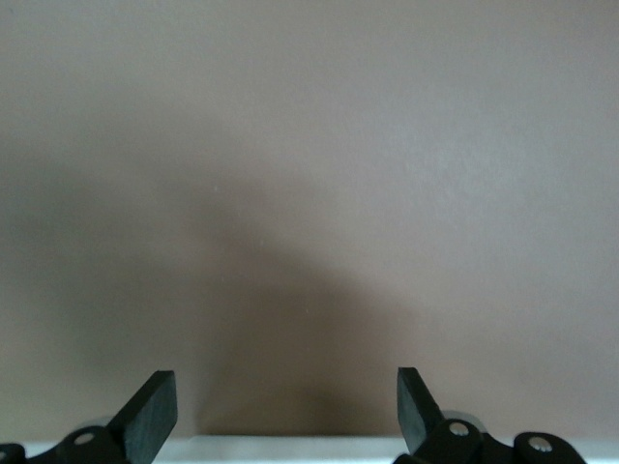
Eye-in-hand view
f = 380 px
Tell me if point (347, 235) is farther away than point (60, 406). Answer yes or no. no
Is point (487, 367) in excess of 0.15 m from the lens? Answer yes or no. yes
Point (464, 343): less than 0.2 m from camera? Answer yes or no. no
Estimate how far from the lens point (280, 234) is. Give it in metres. Number only. 0.342
Work out how far point (221, 90) is from the camera's viewpoint. Give it in metres. Number only. 0.316
